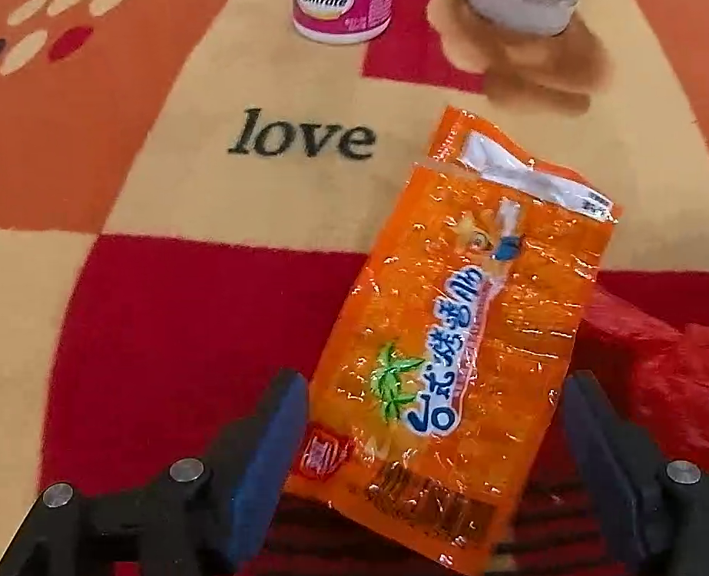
* **closer to viewer the point at column 450, row 3 vs the point at column 139, row 210:** the point at column 139, row 210
* **closer to viewer the point at column 422, row 252 vs the point at column 197, row 233:** the point at column 422, row 252
* **closer to viewer the point at column 324, row 254 vs the point at column 280, row 85:** the point at column 324, row 254
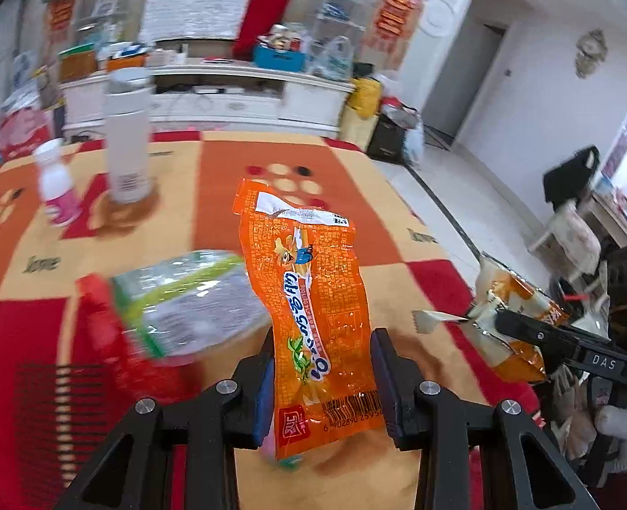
* **closer to viewer the point at column 343, row 408 vs the point at column 113, row 220:** the point at column 343, row 408
* **closer to viewer the point at column 397, row 35 vs the point at column 409, row 378:** the point at column 409, row 378
* **closer to viewer the point at column 170, row 269 vs the point at column 242, row 82:** the point at column 170, row 269
